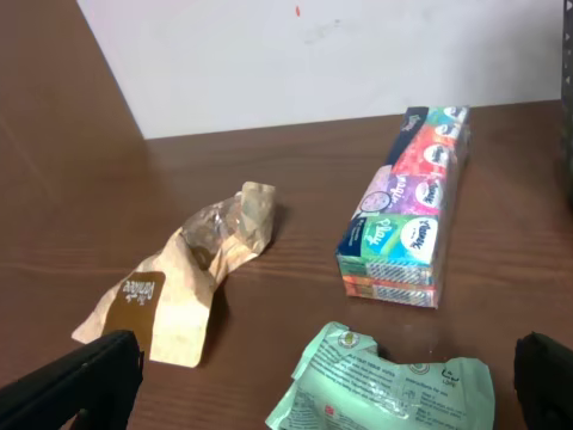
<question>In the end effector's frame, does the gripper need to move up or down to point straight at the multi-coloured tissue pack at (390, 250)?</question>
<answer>Shift down.</answer>
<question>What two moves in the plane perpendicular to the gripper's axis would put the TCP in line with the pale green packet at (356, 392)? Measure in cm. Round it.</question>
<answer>It's 2cm to the right and 10cm down in the gripper's frame.</answer>
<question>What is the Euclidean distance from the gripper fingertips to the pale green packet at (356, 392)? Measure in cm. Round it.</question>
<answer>The pale green packet at (356, 392) is 12cm away.</answer>
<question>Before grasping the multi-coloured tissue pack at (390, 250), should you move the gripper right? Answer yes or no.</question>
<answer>yes</answer>
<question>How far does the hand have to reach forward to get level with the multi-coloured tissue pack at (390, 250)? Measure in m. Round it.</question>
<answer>0.17m.</answer>
